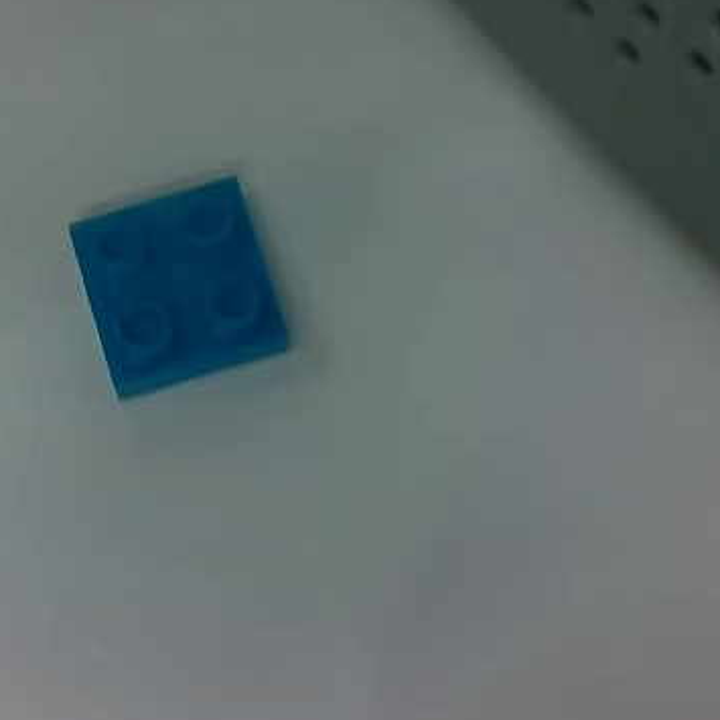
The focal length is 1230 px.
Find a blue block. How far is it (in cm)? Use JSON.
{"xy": [181, 293], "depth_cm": 21.4}
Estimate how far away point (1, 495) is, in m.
0.212
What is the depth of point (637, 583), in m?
0.202
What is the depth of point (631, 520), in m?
0.205
